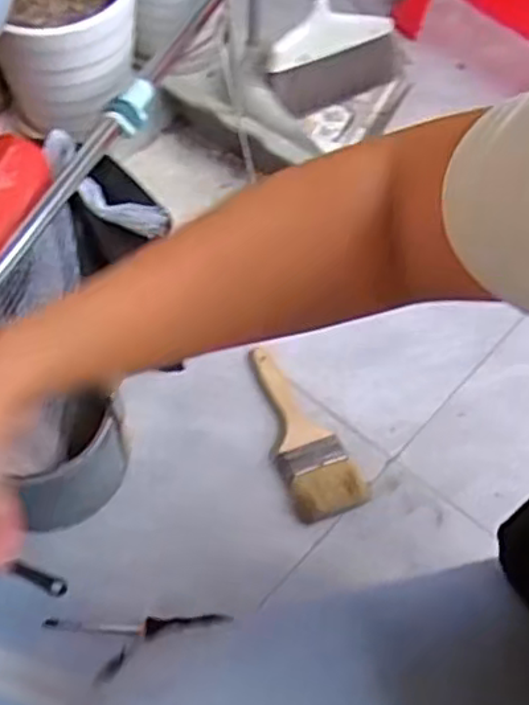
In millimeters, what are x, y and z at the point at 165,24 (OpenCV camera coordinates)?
(-147, -475, 1105)

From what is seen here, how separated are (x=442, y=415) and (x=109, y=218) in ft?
1.477

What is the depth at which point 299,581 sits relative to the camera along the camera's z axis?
0.785 m

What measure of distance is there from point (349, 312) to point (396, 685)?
0.554 ft

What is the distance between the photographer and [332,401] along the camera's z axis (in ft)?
2.952

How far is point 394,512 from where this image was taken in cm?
82.7

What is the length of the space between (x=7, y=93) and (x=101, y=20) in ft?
0.725

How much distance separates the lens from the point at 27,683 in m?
0.494

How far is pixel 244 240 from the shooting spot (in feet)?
1.025

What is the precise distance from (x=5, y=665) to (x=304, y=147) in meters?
0.753

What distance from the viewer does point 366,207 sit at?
1.024 feet

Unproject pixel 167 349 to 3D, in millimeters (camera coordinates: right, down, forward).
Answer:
(-44, -1, 330)

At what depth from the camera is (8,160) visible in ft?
2.348

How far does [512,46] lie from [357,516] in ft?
2.616

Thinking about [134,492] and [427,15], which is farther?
[427,15]

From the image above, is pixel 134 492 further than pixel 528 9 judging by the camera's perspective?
No

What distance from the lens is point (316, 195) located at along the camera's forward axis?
0.313 m

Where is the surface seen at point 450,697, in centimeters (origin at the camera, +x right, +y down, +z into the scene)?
(8.4, 16.0, 35.7)

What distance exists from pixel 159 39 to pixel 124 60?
144mm

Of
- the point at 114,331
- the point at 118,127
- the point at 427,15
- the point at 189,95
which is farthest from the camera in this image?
the point at 427,15

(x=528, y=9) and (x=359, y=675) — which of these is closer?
(x=359, y=675)

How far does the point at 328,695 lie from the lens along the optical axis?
321 mm

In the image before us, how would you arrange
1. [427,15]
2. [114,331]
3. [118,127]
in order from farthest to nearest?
[427,15], [118,127], [114,331]
